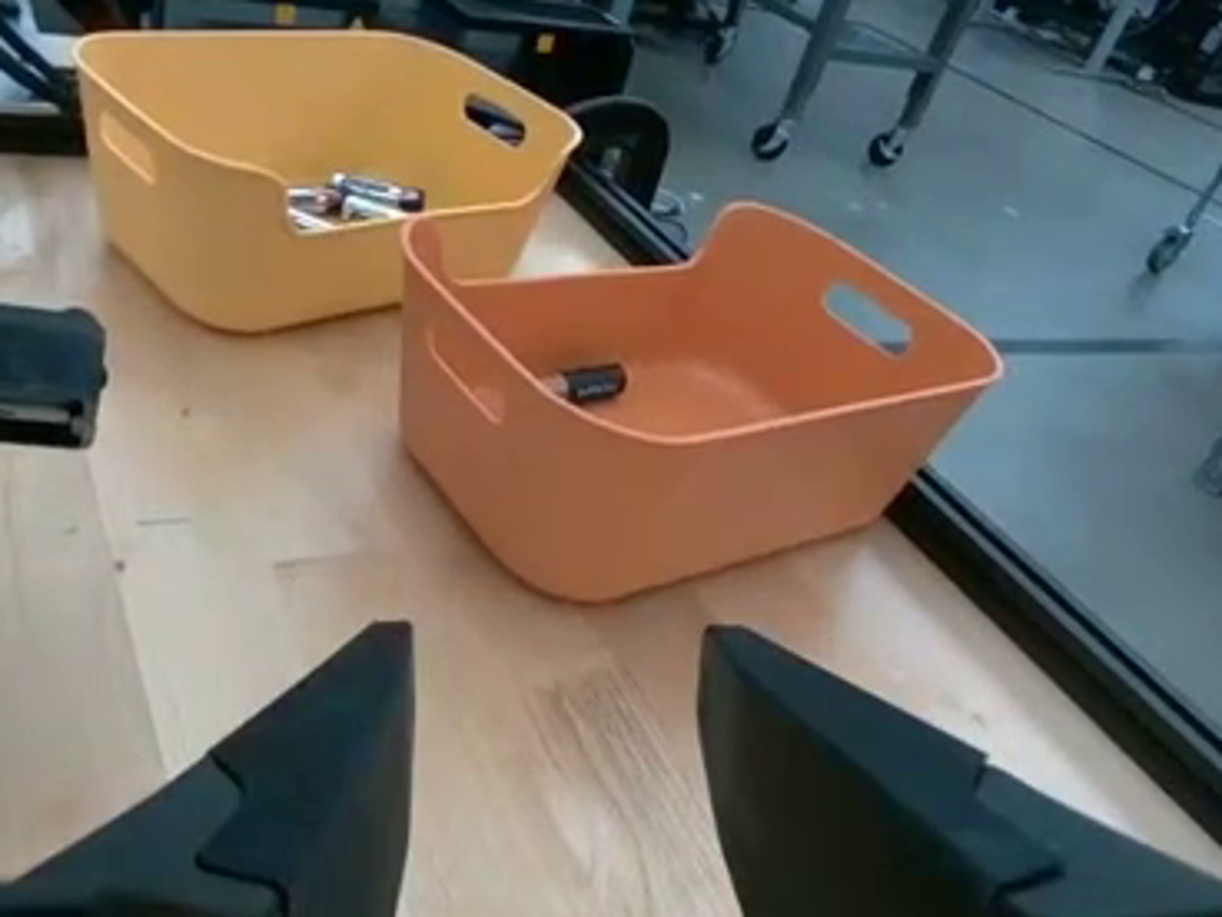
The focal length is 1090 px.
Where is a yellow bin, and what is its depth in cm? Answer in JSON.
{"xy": [230, 114], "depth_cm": 51.9}
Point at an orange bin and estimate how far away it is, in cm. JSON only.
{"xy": [805, 436], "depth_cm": 33.0}
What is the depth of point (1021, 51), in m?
5.329
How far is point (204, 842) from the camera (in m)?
0.063
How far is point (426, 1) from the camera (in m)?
2.448
